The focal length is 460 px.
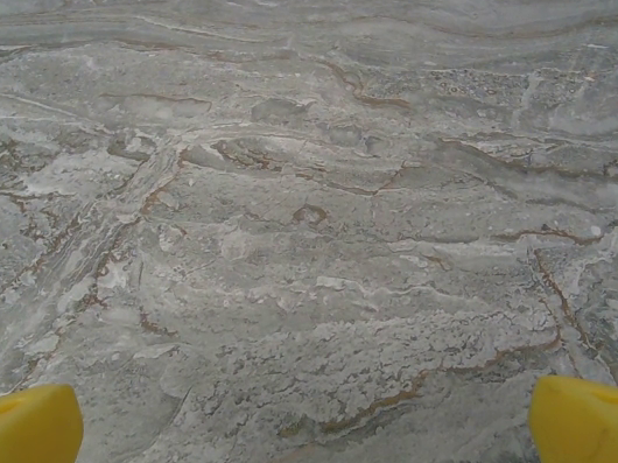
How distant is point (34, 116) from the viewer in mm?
247

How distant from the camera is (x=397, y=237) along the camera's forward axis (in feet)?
0.63

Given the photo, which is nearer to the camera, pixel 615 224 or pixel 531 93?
pixel 615 224

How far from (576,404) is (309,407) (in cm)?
8.9

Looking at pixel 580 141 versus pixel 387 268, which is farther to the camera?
pixel 580 141

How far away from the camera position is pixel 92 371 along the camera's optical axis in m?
0.16

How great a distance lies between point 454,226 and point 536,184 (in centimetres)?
4.8

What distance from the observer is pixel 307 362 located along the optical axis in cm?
16.1

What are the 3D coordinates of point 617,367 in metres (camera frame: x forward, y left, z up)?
(0.156, -0.105, -0.046)

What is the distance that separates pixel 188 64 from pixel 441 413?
0.23m

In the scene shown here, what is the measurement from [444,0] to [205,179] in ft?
0.72

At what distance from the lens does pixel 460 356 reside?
0.16m

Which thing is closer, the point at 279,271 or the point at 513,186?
the point at 279,271

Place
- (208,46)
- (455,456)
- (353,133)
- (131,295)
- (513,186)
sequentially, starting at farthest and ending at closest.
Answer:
(208,46)
(353,133)
(513,186)
(131,295)
(455,456)

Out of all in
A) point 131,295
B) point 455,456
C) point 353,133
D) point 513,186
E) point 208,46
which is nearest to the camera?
point 455,456

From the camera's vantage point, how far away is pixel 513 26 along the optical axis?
29.1cm

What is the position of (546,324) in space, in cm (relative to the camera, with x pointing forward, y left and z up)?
(16.6, -8.6, -3.4)

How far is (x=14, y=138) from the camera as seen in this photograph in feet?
0.77

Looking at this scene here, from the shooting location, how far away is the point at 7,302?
0.18 m

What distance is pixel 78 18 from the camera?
0.31 m

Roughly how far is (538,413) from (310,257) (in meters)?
0.11

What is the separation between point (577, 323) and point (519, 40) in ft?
0.63

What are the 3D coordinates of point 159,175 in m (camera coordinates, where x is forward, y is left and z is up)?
(0.217, 0.072, 0.027)
